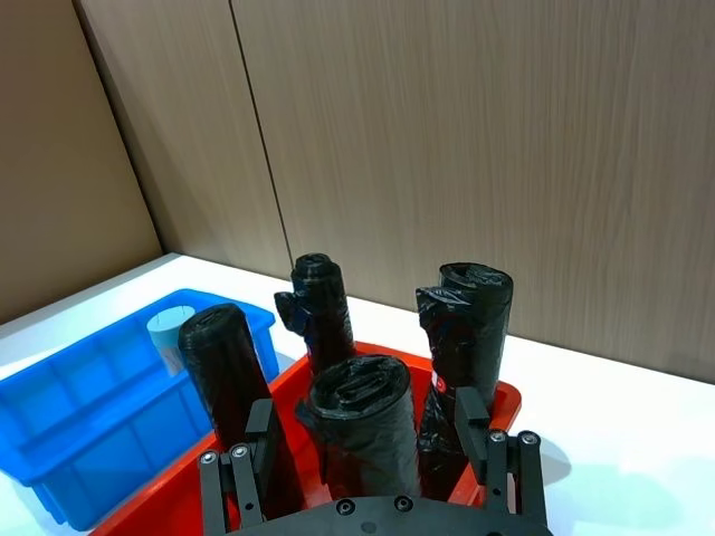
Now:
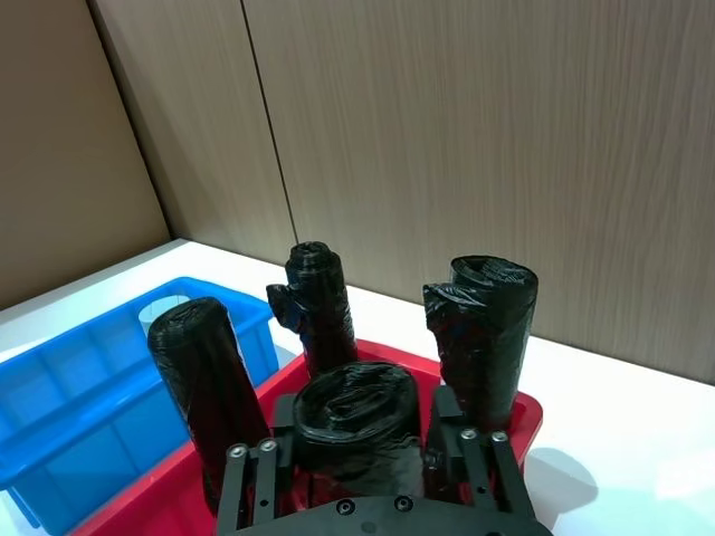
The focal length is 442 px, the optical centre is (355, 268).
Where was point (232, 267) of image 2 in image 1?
[227, 279]
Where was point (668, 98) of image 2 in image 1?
[620, 124]
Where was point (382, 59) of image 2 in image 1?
[370, 86]
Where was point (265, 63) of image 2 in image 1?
[259, 86]
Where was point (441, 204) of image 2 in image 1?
[426, 217]
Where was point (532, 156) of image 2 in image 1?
[506, 173]
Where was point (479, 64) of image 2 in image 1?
[458, 91]
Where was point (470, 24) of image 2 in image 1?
[449, 56]
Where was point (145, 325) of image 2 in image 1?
[154, 334]
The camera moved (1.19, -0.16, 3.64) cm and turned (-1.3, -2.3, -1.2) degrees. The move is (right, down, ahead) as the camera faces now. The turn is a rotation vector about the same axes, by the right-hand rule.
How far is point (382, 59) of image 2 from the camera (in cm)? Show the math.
In image 1: (370, 86)
Lens distortion: small
Corrected for the turn = (370, 86) rotated by (1.3, 2.3, 1.2) degrees = (392, 74)
Parallax in y = 74 − 59 = 15 px
Pixels from centre = 74 − 268 = -194 px
Depth = (focal length × move down − pixels from centre × move ahead) / parallax = (442 × (-0.16) − (-194) × 3.64) / 15 = (-70.72 − (-706.16)) / 15 = 635.44 / 15 = 42.4 cm
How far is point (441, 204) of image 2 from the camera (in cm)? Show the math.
In image 1: (426, 217)
Lens distortion: small
Corrected for the turn = (426, 217) rotated by (1.3, 2.3, 1.2) degrees = (446, 208)
Parallax in x = 446 − 441 = 5 px, too small to triangulate
Depth by eye ≈ 44.4 cm
